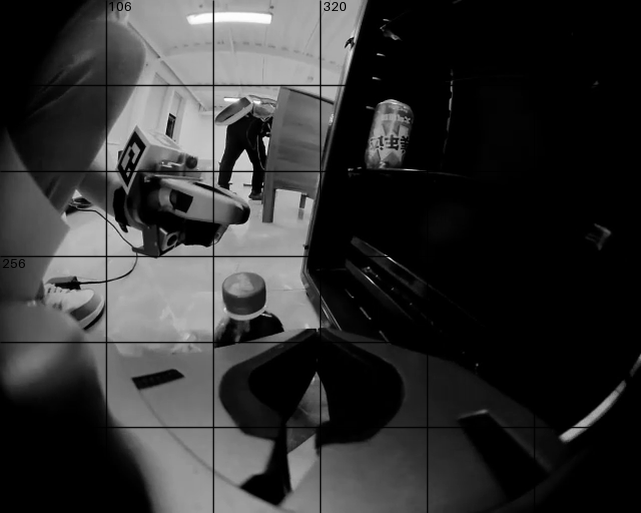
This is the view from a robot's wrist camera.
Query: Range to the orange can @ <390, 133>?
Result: 170 millimeters
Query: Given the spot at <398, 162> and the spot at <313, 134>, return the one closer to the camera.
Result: the spot at <398, 162>
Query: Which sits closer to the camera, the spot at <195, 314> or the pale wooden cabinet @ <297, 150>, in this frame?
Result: the spot at <195, 314>
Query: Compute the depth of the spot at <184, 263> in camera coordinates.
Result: 349 millimeters
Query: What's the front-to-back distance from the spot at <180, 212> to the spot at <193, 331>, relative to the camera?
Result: 74 millimeters
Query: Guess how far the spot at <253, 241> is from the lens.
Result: 571 millimeters
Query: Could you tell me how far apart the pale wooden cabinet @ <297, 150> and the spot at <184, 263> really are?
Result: 746 millimeters
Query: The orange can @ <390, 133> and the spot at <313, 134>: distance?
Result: 740 millimeters
